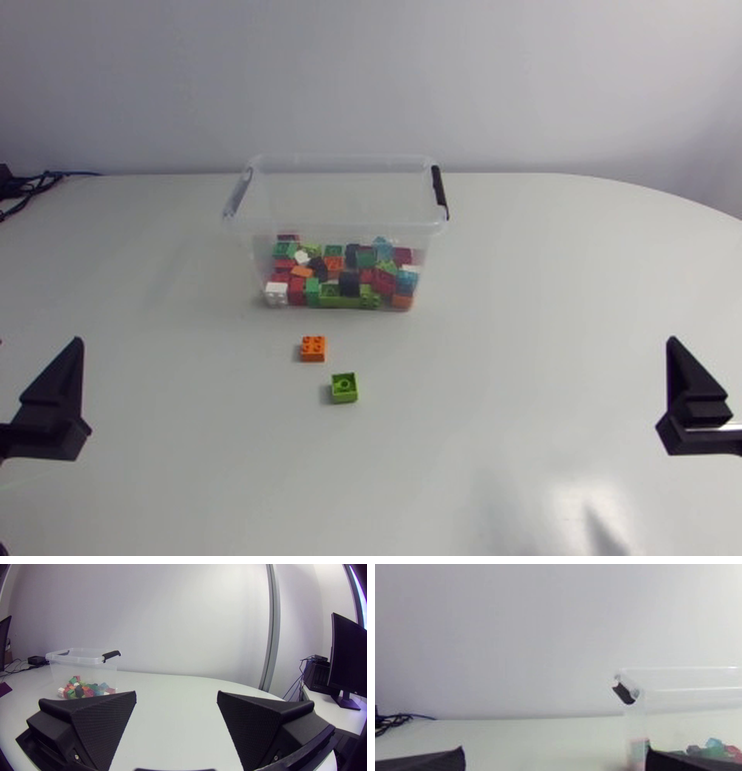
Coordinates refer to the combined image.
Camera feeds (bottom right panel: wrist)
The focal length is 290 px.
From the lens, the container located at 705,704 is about 12.9in away.
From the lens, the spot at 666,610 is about 30.8in away.
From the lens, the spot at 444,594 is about 29.6in away.
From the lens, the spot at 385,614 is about 29.5in away.
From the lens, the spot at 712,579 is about 30.4in away.
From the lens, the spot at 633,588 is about 30.3in away.
